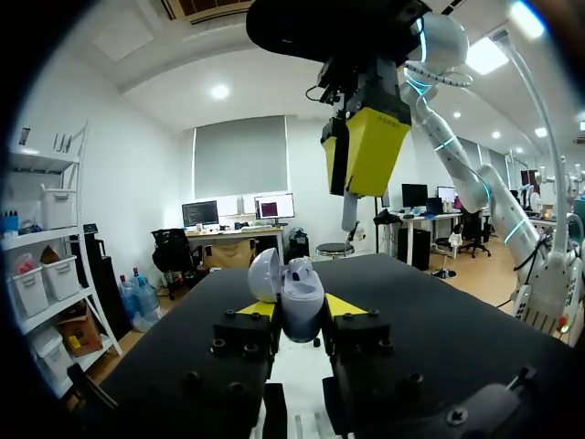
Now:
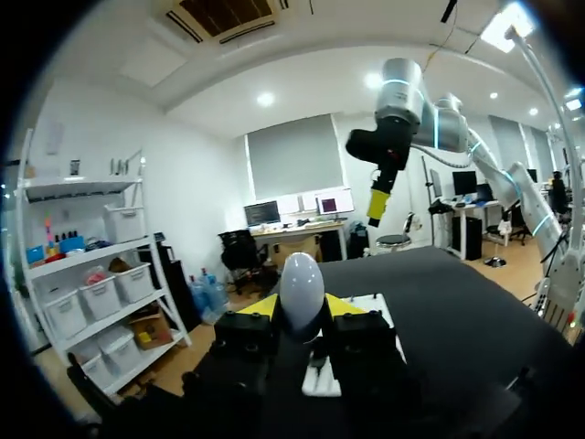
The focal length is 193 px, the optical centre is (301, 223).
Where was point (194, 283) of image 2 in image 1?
[124, 284]
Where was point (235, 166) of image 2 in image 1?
[179, 161]
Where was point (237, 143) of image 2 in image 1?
[184, 136]
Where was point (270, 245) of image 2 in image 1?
[203, 247]
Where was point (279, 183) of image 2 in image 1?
[221, 182]
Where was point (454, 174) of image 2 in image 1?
[403, 186]
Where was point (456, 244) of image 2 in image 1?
[401, 255]
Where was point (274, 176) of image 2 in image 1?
[216, 175]
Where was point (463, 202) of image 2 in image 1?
[412, 214]
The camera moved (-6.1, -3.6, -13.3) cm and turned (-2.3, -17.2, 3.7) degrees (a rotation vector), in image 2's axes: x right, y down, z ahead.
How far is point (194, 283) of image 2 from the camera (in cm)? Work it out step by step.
Same point in image 1: (124, 284)
Lens distortion: too large to triangulate
Estimated depth ≈ 176.8 cm
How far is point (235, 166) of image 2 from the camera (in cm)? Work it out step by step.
Same point in image 1: (179, 161)
Lens distortion: too large to triangulate
Estimated depth ≈ 328.9 cm
